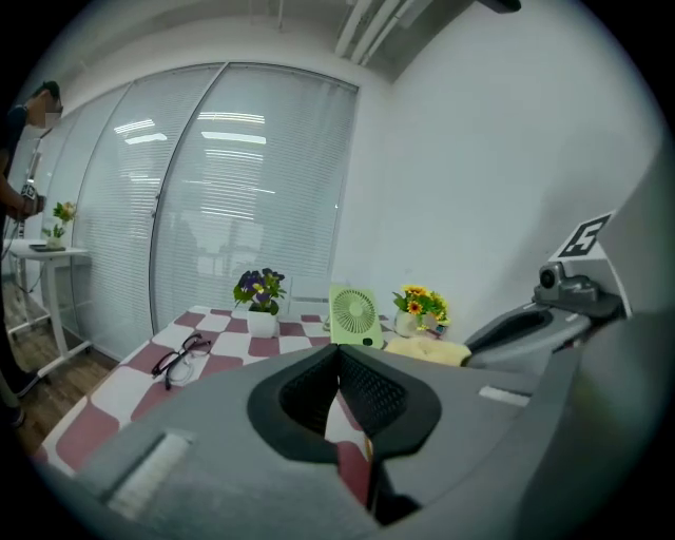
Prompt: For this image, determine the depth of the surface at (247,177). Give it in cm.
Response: 72cm.

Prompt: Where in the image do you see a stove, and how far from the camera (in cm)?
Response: I can't tell, because I don't see any stove.

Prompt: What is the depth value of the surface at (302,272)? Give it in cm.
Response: 86cm.

